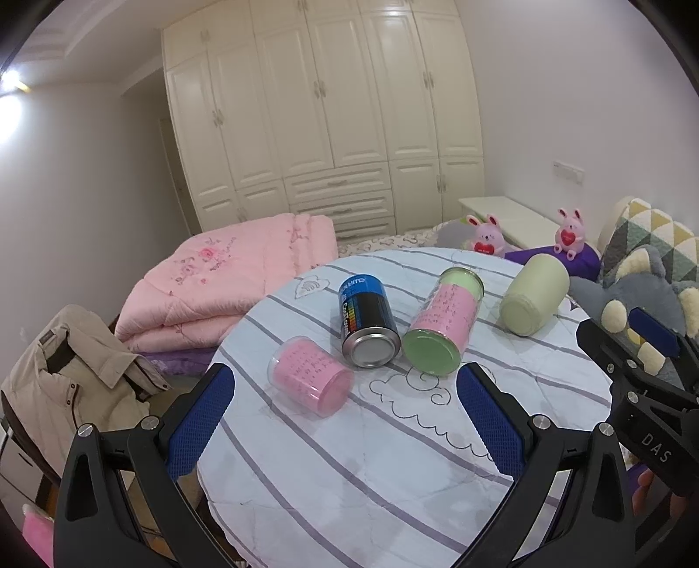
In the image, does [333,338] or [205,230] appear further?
[205,230]

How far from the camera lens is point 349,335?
0.28m

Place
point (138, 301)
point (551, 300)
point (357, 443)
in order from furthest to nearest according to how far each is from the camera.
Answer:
point (138, 301)
point (551, 300)
point (357, 443)

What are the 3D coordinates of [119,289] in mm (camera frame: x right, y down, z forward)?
(-2138, 15, 1917)

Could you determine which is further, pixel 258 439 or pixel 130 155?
pixel 130 155

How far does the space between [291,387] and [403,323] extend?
0.578 ft

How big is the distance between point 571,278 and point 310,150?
175.2cm

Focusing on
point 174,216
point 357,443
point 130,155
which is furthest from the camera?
point 174,216

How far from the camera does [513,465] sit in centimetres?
5.6

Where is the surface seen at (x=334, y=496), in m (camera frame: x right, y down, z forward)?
(-0.008, 0.172, 0.173)

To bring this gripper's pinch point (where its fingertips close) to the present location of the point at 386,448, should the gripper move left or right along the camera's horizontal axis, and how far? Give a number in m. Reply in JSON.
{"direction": "right", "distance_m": 0.039}

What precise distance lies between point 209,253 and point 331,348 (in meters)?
1.08

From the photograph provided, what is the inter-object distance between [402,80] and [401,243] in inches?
47.71

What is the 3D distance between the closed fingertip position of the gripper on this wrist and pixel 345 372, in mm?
126

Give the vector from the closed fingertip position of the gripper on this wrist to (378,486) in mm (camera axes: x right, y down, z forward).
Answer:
(29, 129, 47)

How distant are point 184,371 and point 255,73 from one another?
1.94 meters

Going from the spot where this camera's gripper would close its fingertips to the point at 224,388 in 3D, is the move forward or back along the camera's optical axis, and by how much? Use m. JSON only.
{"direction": "back", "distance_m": 0.033}

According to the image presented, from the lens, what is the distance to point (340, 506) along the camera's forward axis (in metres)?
0.17

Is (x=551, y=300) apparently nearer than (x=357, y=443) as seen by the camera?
No

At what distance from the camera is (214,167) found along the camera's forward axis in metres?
1.76

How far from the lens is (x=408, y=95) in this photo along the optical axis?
5.002ft

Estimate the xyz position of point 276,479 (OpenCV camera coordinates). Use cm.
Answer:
(-6.0, 17.1, 19.0)

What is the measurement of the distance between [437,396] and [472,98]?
2172 mm

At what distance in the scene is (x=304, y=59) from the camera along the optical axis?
1.37 meters

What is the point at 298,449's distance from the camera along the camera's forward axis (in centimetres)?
21.8

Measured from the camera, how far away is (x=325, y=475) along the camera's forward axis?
0.630ft

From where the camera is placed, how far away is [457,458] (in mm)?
184
